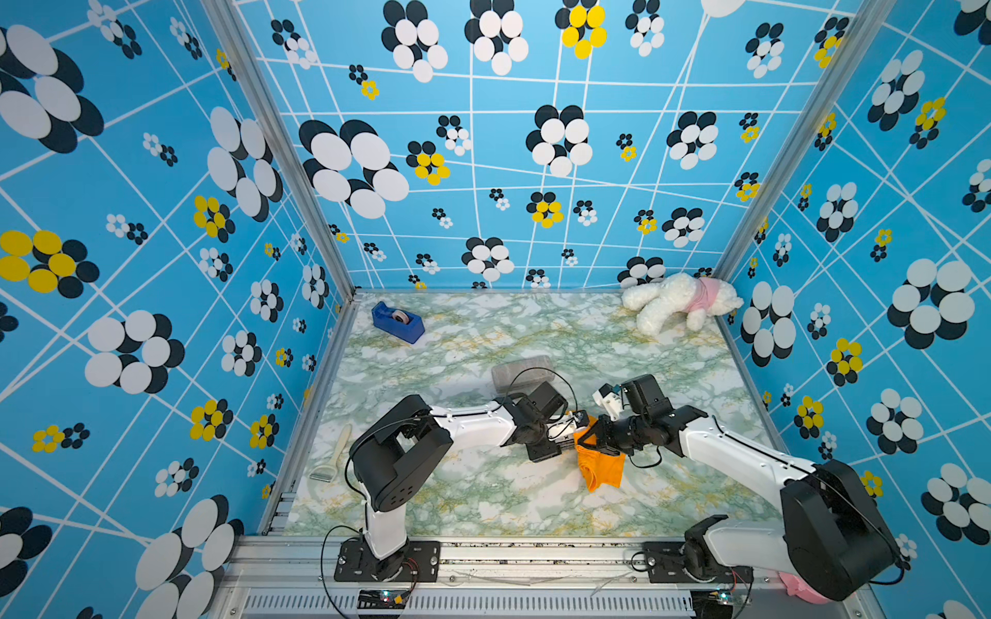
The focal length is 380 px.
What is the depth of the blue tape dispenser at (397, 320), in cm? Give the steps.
Opposite edges: (371, 308), (423, 333)
Real span ≈ 16.5 cm
Span in pixels = √((423 − 371)² + (333 − 308)²) = 58 px
Distance = focal length × real span / span in pixels = 380 × 16.5 / 58 = 108.1 cm
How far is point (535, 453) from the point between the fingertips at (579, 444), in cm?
10.6
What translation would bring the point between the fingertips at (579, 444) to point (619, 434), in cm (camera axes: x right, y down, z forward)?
6.2, -4.8, -9.0
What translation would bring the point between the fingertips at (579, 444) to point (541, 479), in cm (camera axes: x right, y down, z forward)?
-8.2, 8.5, 1.7
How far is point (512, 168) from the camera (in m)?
0.958
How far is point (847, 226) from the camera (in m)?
0.773
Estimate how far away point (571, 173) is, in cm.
97.2
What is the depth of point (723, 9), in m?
0.721
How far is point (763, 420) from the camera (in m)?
0.991
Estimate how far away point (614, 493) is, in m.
0.842
